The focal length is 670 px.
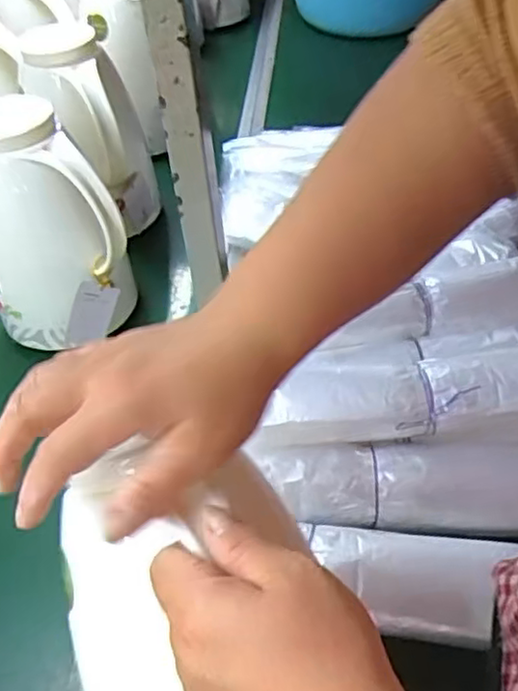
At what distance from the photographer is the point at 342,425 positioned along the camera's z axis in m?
0.568

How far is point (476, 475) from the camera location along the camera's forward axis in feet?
1.873

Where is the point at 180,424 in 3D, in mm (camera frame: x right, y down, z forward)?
(-34, 34, 290)

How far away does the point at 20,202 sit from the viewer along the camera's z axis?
25.88 inches

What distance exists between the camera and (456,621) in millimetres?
492

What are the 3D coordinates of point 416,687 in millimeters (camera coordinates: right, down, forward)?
(125, 272, 528)

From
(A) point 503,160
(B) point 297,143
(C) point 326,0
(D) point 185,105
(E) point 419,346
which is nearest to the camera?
(A) point 503,160

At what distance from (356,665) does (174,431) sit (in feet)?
0.386

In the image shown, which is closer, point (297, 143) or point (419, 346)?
point (419, 346)

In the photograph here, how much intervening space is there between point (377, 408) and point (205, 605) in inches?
13.57

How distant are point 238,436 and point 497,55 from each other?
20.8cm

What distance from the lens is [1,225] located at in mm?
669

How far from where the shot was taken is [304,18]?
4.885 feet

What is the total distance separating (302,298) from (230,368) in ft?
0.172

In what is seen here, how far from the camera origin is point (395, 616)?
498 mm

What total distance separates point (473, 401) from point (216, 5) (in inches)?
47.53

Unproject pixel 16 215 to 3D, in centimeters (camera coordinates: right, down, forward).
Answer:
(-24.1, -12.9, 66.5)

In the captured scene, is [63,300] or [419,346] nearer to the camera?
[419,346]

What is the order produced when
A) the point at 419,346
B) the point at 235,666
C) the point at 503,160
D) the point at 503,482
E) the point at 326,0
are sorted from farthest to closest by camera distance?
the point at 326,0 > the point at 419,346 > the point at 503,482 > the point at 503,160 > the point at 235,666

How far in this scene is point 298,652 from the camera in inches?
9.16

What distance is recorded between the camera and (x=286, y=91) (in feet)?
4.437

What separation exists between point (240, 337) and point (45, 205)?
433 mm

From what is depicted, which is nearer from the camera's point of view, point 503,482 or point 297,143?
point 503,482
